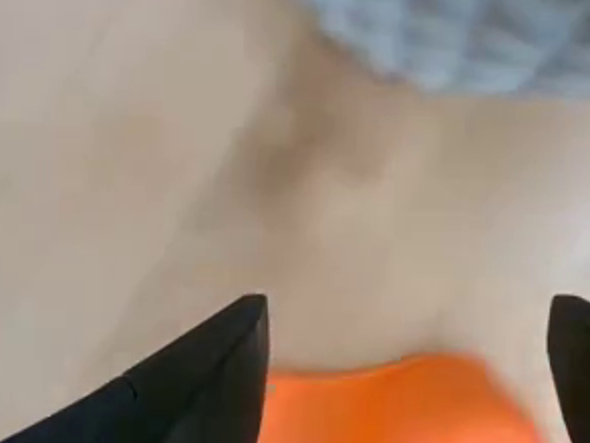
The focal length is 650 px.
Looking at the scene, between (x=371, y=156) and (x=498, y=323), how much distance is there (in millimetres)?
85

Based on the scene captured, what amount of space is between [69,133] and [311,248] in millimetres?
82

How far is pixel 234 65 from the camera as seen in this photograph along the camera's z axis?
19.9cm

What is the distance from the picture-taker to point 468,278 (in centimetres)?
23.8

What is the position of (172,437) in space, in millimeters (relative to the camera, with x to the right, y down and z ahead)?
(-12, 21, 65)

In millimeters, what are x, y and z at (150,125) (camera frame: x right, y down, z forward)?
(-42, -28, 196)

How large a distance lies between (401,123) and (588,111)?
78mm

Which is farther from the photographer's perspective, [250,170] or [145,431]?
[250,170]

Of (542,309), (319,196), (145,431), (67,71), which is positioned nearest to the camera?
(145,431)

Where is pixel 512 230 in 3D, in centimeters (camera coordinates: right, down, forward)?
(8.2, 0.3, 23.9)

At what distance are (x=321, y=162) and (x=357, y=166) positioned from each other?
0.042 ft

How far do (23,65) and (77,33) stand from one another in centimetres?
1.7

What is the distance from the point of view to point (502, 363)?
24.9cm

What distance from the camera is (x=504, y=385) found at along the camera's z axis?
0.823 feet

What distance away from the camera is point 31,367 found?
20.1cm

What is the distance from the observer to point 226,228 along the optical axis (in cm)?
20.8

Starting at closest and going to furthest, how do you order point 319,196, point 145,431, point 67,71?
point 145,431 → point 67,71 → point 319,196

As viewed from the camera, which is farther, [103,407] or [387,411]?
[387,411]

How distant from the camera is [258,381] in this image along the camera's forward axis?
3.83 inches

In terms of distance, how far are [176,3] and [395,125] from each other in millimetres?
80

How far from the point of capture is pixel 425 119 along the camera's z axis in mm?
219

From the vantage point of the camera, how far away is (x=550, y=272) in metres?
0.247

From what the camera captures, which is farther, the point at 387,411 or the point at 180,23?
the point at 387,411
